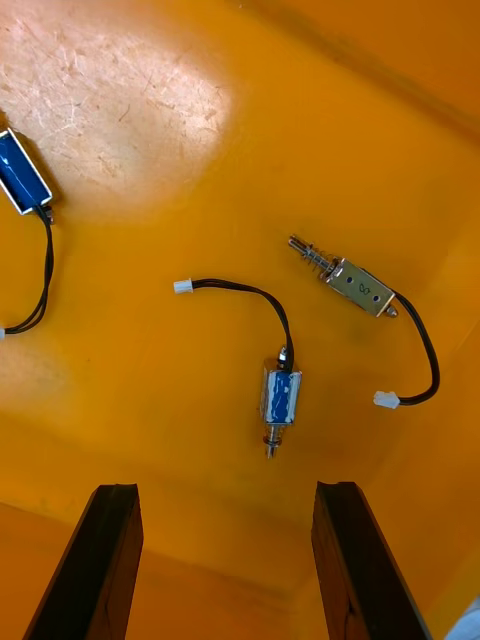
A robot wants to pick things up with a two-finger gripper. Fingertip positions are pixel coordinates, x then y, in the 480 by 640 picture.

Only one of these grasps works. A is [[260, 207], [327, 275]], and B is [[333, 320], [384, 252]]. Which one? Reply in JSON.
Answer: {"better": "B", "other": "finger_hits_object"}

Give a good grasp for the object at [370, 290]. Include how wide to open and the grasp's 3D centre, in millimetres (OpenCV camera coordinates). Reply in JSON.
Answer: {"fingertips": [[310, 302], [356, 236]], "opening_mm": 36, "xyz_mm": [48, -18, 182]}

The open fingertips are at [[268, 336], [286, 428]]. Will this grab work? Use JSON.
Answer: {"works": false, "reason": "too_narrow"}

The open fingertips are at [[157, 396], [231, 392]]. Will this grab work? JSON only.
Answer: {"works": false, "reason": "misses"}

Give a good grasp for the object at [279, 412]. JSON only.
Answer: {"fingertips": [[240, 378], [317, 378]]}

